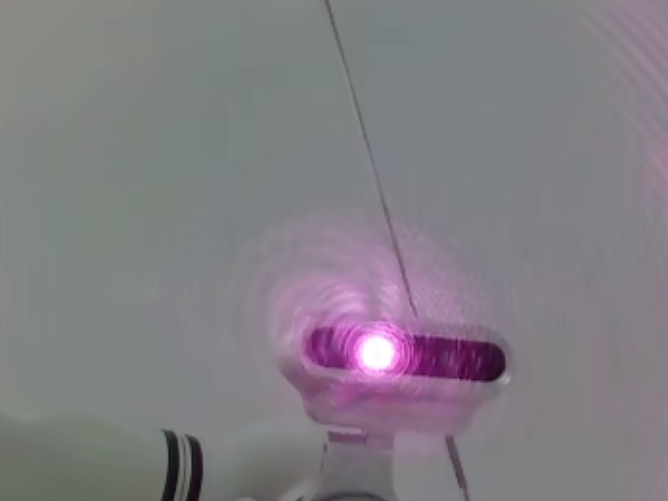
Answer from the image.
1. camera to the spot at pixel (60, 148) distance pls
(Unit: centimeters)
Close to 81.4 cm.
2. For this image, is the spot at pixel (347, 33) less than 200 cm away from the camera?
Yes.
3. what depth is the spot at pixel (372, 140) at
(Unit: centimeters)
It's about 83.1 cm away.
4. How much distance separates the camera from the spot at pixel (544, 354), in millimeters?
About 848 mm.
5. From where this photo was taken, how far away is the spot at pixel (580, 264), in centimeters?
Estimated at 84.8 cm.
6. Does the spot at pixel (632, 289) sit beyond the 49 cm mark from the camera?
Yes.
